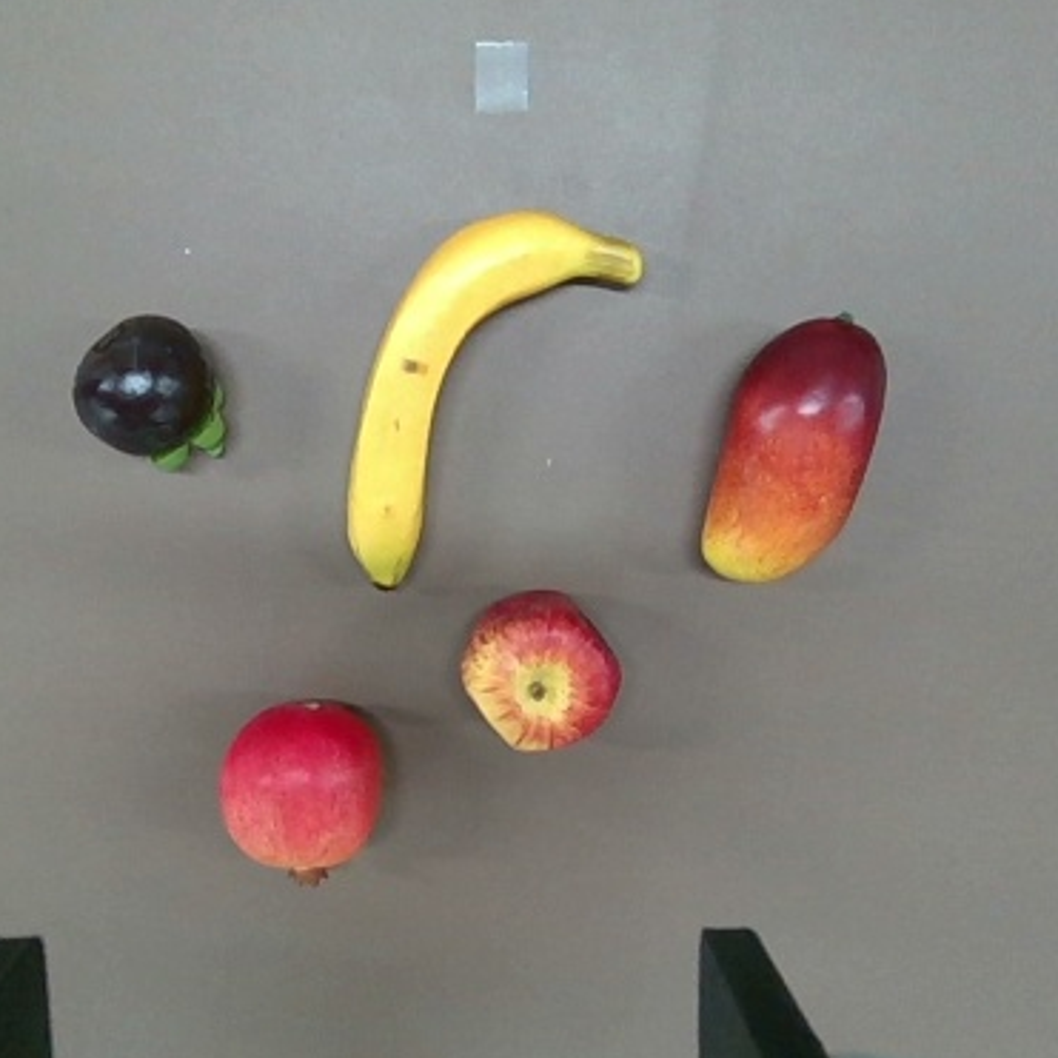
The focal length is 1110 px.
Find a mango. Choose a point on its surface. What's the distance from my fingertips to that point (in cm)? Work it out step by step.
Where the fingertips would meet: pixel (381, 957), depth ≈ 16.4 cm
Mango: pixel (791, 449), depth ≈ 45.9 cm
Forward = object depth − fingertip depth = 45.9 − 16.4 = 29.5 cm
Right of the fingertips ≈ 15.2 cm
Down from the fingertips ≈ -10.0 cm
Distance = √(forward² + right² + down²) = √(29.5² + 15.2² + (-10.0)²) = 34.7 cm
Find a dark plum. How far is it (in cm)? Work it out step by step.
Location: (146, 389)
Opposite edges: (96, 438), (195, 339)
Size in the image = √((195 − 96)² + (438 − 339)²) = 140 px
Physical size ≈ 6.1 cm
Distance = focal length × physical size ÷ size in the image = 1110 × 6.1 ÷ 140 = 48.4 cm
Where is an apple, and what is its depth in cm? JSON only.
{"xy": [540, 671], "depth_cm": 48.1}
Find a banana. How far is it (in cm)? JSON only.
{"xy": [429, 377], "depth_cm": 48.2}
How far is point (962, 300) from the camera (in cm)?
49.5
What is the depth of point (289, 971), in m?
0.582
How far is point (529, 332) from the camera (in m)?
0.509
